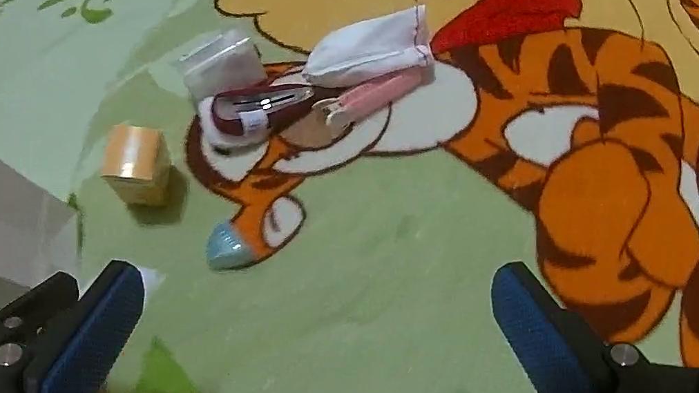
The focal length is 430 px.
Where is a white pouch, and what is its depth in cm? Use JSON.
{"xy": [394, 41], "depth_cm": 38.5}
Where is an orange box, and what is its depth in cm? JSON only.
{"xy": [137, 160], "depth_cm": 32.3}
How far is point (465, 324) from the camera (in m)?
0.286
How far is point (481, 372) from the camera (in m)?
0.263
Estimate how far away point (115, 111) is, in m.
0.451
